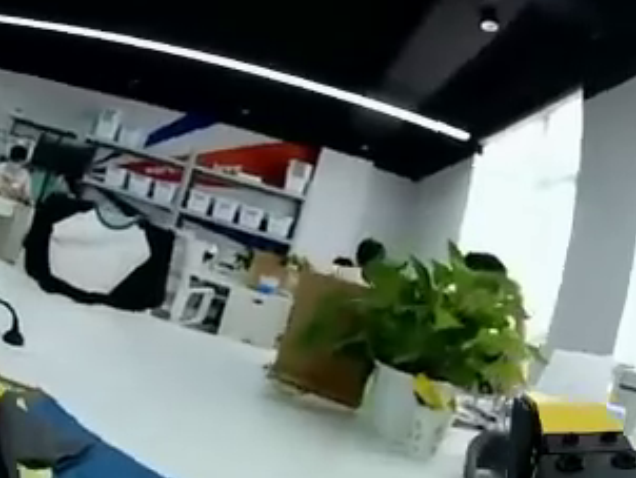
depth from camera for the point at (546,302)
a) 0.79 m b) 2.73 m c) 1.47 m
Answer:
b) 2.73 m
How much more distant from the viewpoint is the point at (7,239) than the point at (420,386)?
a) 2.71 m b) 1.63 m c) 0.98 m
Answer:
a) 2.71 m
8.8 m — is the shelf boxes at (228,205) closer than that to the camera?
a) No b) Yes
Answer:
b) Yes
Does the camera see the point at (548,253) from a shorter distance than the point at (592,211)?
a) No b) Yes
Answer:
a) No
What distance separates the point at (262,319) from the camera?
a) 0.76 m b) 1.52 m c) 0.38 m d) 3.04 m
Answer:
d) 3.04 m
Please report the distance between the lens and the point at (573,441).
a) 0.08 m b) 0.03 m c) 0.02 m d) 0.05 m
Answer:
a) 0.08 m
